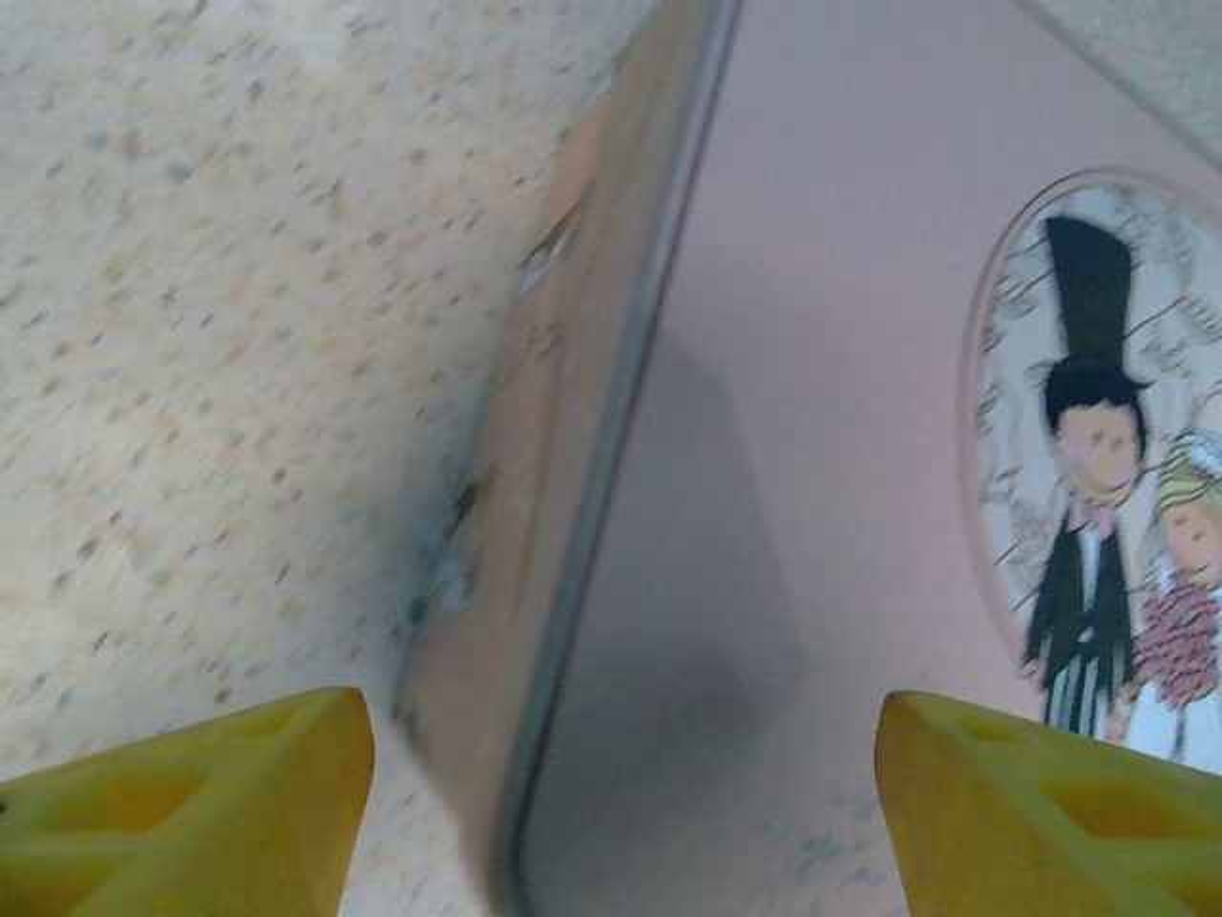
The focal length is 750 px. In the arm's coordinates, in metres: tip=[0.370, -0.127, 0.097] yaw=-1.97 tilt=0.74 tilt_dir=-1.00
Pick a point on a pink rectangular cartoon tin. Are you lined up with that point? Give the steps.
Pink rectangular cartoon tin: pixel (821, 478)
Where the gripper would land if lowered vertically: (612, 726)
Gap right in the image ≈ 0.035 m
Gap up in the image ≈ 0.033 m
Image right, in the arm's axes = (cos(yaw), sin(yaw)) = (cos(-1.97), sin(-1.97)) = (-0.389, -0.921)
Image up, in the arm's axes = (-sin(yaw), cos(yaw)) = (0.921, -0.389)
Move = gap right · image right + gap up · image up = 0.035 · (-0.389, -0.921) + 0.033 · (0.921, -0.389) = (0.017, -0.045) m
New position = tip + move = (0.370, -0.127) + (0.017, -0.045) = (0.387, -0.172) m
Length of the move = √(0.017² + (-0.045)²) = 0.048 m
Lined up (within 0.02 m)? 0.048 ≥ 0.02, so no
